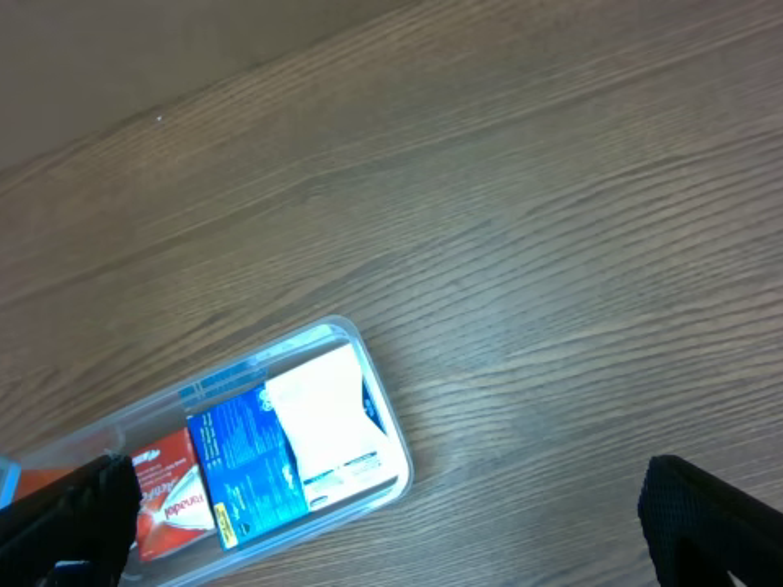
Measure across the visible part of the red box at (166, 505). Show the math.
Actual span: about 8.9 cm
Opposite edges: (149, 445), (179, 549)
Span in pixels = sqrt((179 - 149)^2 + (549 - 445)^2) = 108 px
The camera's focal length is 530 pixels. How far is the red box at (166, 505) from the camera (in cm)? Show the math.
Depth = focal length * actual span / span in pixels = 530 * 8.9 / 108 = 43.7 cm
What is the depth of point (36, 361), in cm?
54.2
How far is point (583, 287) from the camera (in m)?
0.441
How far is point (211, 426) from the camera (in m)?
0.447
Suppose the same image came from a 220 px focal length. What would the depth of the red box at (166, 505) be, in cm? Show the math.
Depth = focal length * actual span / span in pixels = 220 * 8.9 / 108 = 18.1 cm
